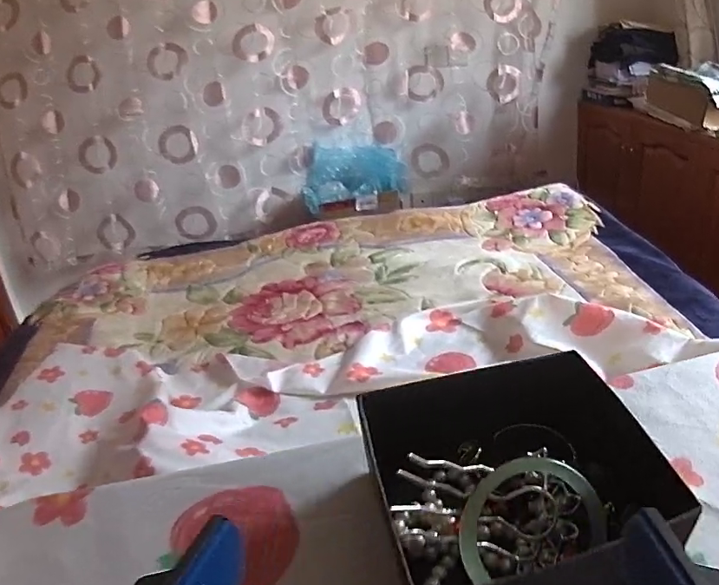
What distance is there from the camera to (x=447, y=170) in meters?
2.081

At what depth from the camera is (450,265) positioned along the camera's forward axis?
46.01 inches

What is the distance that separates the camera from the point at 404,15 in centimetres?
181.8

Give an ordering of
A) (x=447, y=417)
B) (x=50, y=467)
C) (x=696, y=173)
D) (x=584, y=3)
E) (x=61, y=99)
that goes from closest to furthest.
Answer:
(x=447, y=417) → (x=50, y=467) → (x=696, y=173) → (x=61, y=99) → (x=584, y=3)

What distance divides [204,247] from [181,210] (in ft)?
2.240

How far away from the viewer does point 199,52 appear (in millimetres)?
1752

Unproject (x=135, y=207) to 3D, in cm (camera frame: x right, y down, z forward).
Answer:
(-87.4, -34.9, 194.4)

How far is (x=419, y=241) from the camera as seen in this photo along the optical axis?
4.220ft

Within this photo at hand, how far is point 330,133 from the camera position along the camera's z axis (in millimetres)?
2001

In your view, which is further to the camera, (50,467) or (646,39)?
(646,39)

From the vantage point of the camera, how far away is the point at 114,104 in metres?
1.764

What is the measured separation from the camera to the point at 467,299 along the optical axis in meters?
1.025

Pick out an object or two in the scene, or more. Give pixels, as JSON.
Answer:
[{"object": "pale green bangle", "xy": [535, 522]}]

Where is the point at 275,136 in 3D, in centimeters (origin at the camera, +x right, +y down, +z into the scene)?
(-32.7, -59.3, 195.9)

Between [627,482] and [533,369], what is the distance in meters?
0.082

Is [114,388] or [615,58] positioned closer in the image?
[114,388]

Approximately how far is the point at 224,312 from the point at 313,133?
1.097 metres

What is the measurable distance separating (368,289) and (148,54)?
52.48 inches
